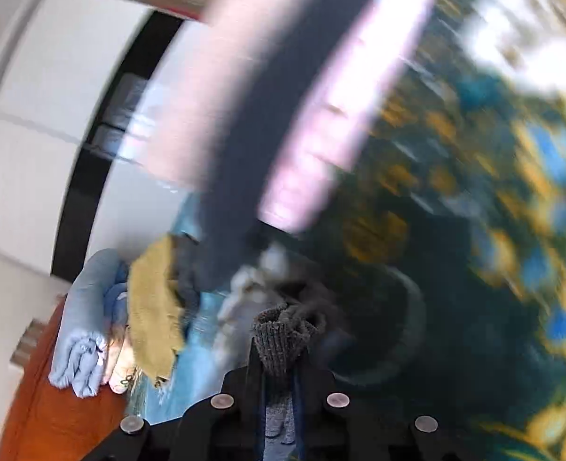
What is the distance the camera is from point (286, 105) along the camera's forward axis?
18.9 centimetres

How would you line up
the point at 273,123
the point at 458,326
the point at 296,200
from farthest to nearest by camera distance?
the point at 296,200 > the point at 273,123 > the point at 458,326

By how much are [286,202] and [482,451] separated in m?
0.20

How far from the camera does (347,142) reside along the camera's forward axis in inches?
8.03

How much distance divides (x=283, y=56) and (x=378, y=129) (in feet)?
0.27

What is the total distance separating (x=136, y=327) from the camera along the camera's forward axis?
55.1 cm

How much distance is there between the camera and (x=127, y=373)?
1.08m

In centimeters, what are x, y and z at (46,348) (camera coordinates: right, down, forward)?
(-131.9, 59.8, 109.6)

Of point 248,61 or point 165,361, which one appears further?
point 165,361

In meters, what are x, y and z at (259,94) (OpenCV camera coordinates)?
(-0.015, -0.094, 0.182)

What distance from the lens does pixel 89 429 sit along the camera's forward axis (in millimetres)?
847

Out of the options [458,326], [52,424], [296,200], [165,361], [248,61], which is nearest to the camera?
[458,326]

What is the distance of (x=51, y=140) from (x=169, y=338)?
1.87 m

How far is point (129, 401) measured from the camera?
0.98 metres

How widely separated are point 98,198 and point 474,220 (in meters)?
2.07

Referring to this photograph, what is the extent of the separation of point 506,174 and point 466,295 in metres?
0.05

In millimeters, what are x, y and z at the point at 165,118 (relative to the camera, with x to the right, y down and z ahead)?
(-77, -78, 174)

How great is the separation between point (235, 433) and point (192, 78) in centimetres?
19.1

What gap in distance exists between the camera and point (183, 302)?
439 mm

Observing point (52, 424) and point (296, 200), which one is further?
point (52, 424)

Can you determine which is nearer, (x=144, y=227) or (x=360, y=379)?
(x=360, y=379)

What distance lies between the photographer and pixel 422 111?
15.2 cm

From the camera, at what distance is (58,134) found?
4.691 feet
